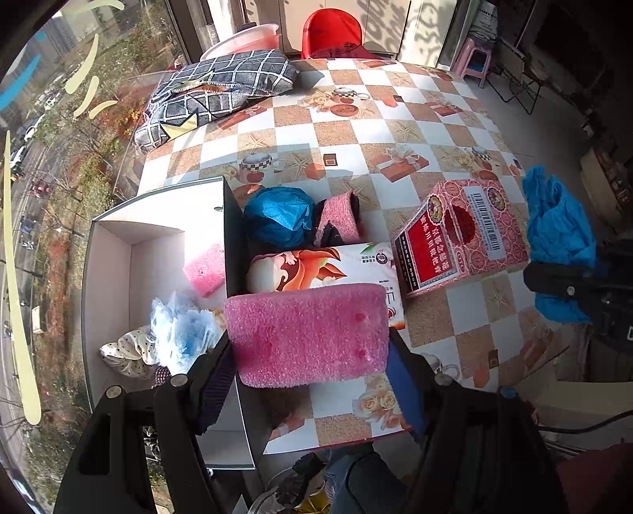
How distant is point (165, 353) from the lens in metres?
0.189

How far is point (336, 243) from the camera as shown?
28.1cm

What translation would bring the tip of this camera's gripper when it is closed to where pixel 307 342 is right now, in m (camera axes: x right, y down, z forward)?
(-0.001, -0.004, -0.030)

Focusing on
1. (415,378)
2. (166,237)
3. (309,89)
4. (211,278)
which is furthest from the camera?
(309,89)

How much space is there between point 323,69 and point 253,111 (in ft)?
0.679

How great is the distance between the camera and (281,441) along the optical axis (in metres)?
0.244

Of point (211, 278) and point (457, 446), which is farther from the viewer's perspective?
point (211, 278)

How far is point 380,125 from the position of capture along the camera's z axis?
366 mm

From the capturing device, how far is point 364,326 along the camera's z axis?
0.101 m

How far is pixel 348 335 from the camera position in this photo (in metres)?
0.101

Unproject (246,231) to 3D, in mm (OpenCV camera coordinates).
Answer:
(-77, -46, 281)

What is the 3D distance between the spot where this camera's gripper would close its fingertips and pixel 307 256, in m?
0.118

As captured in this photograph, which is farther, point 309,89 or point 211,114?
point 309,89

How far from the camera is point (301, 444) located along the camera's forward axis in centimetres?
24.3

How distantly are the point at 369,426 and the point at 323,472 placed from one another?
598 mm

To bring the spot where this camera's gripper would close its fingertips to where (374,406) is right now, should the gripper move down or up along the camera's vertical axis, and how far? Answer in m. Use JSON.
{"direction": "down", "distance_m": 0.130}

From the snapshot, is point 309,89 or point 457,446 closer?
point 457,446

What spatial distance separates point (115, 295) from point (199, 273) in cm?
14.2

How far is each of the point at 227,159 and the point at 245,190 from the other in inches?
3.06

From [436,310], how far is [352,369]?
0.769ft

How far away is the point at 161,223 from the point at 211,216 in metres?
0.077

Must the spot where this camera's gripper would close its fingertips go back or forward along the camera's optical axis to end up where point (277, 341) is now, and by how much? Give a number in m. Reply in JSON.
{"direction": "back", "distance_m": 0.030}

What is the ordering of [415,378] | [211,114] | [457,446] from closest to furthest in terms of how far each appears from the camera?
1. [457,446]
2. [415,378]
3. [211,114]

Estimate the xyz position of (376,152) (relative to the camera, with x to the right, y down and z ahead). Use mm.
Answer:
(107, -189, 349)

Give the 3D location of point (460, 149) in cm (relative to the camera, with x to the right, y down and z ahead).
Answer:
(28.5, -22.9, 35.5)

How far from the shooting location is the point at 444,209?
16.4 centimetres

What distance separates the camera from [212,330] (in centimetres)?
21.0
